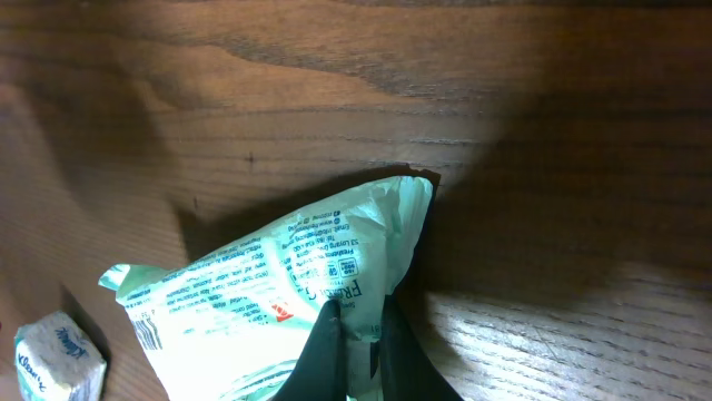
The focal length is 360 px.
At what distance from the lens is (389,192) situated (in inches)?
3.52

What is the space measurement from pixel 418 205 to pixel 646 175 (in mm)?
46

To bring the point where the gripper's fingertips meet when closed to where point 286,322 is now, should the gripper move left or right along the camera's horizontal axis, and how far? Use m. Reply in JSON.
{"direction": "left", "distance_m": 0.018}

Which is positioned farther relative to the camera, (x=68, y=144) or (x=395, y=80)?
(x=68, y=144)

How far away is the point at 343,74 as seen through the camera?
0.317 ft

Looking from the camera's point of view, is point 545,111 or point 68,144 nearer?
point 545,111

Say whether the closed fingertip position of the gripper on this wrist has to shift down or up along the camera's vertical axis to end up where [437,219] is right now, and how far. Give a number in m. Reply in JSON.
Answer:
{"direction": "up", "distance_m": 0.029}

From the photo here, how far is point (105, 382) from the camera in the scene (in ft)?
0.798

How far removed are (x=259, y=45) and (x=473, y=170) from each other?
72 mm

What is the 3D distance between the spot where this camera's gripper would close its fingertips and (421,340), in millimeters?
24

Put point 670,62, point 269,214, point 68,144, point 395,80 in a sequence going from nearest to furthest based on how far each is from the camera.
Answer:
point 670,62 → point 395,80 → point 269,214 → point 68,144

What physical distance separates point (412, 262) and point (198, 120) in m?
0.090

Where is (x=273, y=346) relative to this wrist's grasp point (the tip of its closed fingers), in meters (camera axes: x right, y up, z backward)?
(-0.022, -0.007, -0.006)

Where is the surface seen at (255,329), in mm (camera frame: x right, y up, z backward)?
(-27, -37, -101)

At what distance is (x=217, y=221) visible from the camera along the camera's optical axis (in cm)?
13.9

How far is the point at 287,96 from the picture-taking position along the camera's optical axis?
0.107 m

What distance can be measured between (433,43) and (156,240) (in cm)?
14.6

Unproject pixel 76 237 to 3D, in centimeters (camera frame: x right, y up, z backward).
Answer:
(-16.0, -2.2, -20.7)

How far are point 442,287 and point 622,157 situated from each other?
52 mm

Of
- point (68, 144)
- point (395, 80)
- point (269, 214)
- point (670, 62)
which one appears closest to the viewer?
point (670, 62)

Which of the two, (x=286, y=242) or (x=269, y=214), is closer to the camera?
(x=286, y=242)

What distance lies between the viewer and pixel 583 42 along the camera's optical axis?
2.74 inches

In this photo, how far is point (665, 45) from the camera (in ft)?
0.210

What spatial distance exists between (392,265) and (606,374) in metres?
0.055

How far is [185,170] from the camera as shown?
14.1 cm

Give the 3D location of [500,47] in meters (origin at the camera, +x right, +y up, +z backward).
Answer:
(0.032, 0.032, -0.077)

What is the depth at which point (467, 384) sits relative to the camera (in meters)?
0.102
